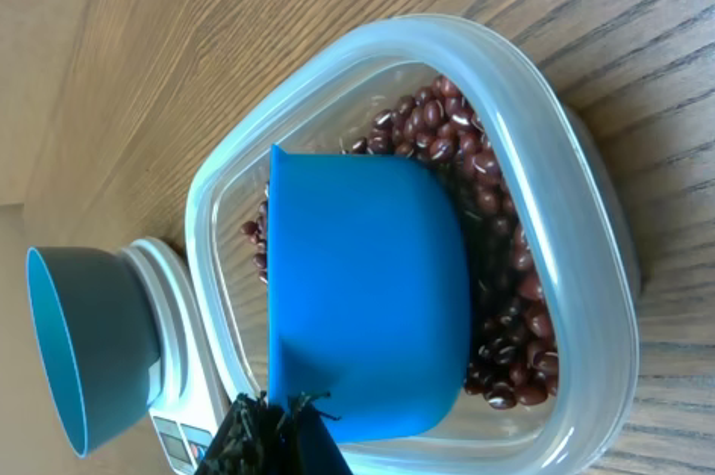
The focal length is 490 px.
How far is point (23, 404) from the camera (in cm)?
105.0
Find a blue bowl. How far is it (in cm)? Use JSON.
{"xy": [97, 338], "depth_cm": 32.7}
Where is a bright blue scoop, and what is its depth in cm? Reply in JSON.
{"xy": [367, 253], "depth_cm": 11.5}
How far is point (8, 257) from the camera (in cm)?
106.5
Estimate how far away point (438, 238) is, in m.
0.121
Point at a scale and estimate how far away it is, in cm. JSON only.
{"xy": [188, 409], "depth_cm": 39.5}
